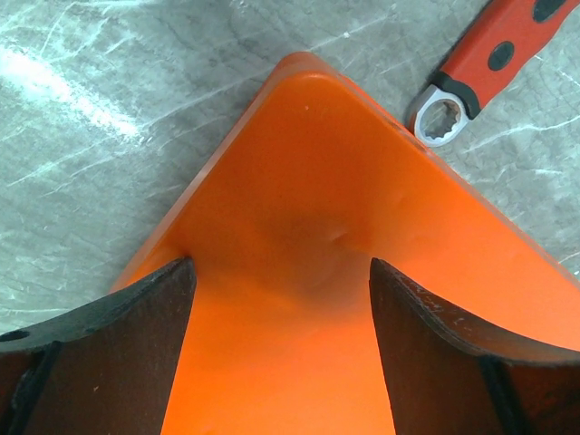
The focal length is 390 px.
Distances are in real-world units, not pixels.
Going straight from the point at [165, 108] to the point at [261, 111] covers 7.9cm.
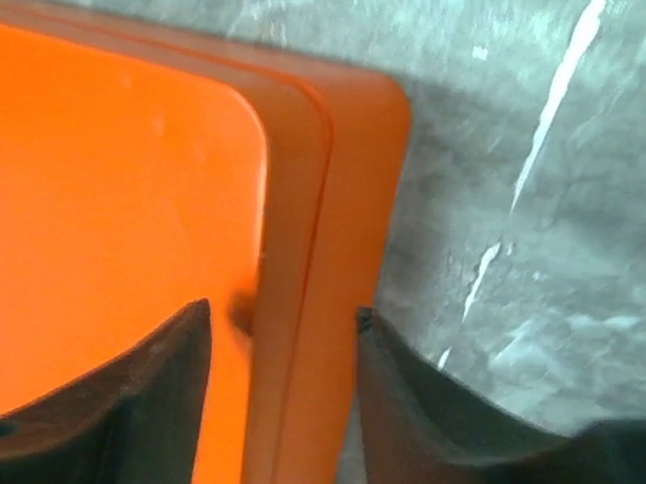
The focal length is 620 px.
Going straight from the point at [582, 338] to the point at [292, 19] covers 13.7cm.
